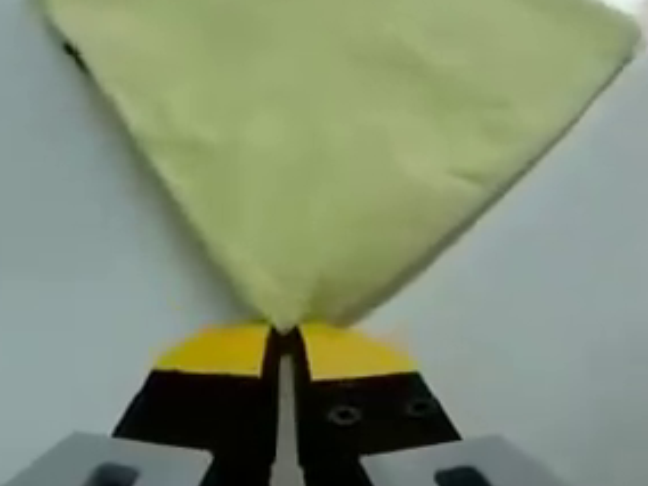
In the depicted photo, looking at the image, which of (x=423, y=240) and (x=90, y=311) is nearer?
(x=90, y=311)

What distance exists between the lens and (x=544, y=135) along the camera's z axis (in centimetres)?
21.7

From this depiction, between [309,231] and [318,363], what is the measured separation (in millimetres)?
64

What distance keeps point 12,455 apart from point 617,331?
0.699 feet

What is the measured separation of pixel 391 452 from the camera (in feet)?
0.249

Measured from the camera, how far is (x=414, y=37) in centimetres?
23.3

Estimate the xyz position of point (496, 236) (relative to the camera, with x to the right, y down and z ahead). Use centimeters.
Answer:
(6.8, 0.0, 18.5)

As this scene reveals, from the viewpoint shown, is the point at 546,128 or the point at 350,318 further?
the point at 546,128

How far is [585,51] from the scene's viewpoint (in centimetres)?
27.4

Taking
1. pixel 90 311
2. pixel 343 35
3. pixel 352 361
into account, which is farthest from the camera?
pixel 343 35

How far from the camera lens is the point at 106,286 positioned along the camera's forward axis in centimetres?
14.2

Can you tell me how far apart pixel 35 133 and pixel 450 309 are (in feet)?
0.544

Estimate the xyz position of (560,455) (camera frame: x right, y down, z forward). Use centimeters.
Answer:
(7.9, 7.7, 14.0)

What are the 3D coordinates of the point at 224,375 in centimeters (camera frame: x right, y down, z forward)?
(-2.0, 2.8, 9.8)

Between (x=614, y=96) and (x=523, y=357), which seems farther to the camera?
(x=614, y=96)

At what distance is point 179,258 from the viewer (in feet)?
0.498

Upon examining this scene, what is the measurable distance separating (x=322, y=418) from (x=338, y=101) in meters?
0.142

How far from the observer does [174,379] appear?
0.311 ft

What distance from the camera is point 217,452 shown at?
76 mm

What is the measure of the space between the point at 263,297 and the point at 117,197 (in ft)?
0.205

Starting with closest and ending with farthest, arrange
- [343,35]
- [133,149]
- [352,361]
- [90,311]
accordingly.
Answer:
[352,361], [90,311], [133,149], [343,35]

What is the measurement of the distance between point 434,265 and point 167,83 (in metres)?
0.125

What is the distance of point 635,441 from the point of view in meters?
0.145
